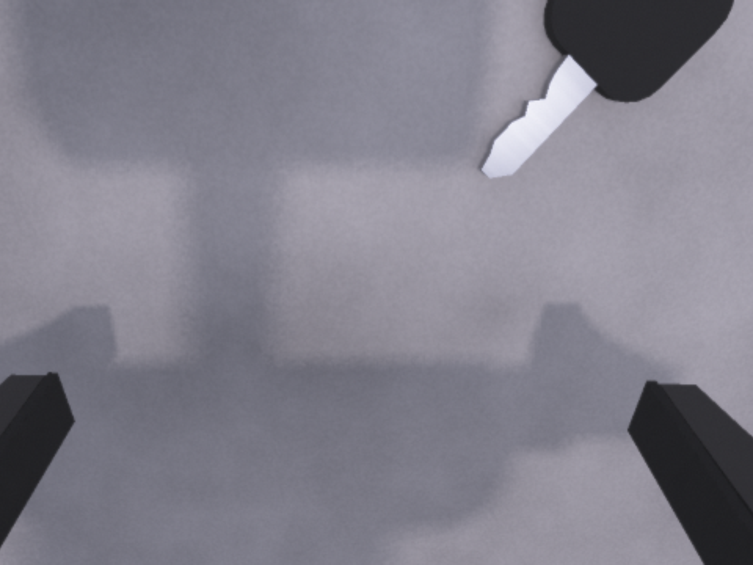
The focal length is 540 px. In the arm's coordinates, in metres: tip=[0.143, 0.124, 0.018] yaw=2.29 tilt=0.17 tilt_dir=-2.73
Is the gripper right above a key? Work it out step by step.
Key: at (604, 63)
Going straight down, the gripper lands at: (341, 310)
Gap right in the image ≈ 0.044 m
Gap up in the image ≈ 0.045 m
Image right, in the arm's axes = (cos(yaw), sin(yaw)) = (cos(2.29), sin(2.29)) = (-0.659, 0.752)
Image up, in the arm's axes = (-sin(yaw), cos(yaw)) = (-0.752, -0.659)
Move = gap right × image right + gap up × image up = 0.044 × (-0.659, 0.752) + 0.045 × (-0.752, -0.659) = (-0.063, 0.003) m
Goal = tip + move = (0.143, 0.124) + (-0.063, 0.003) = (0.080, 0.127) m
Distance to move = √((-0.063)² + 0.003²) = 0.063 m
Lined up (within 0.02 m)? 0.063 ≥ 0.02, so no
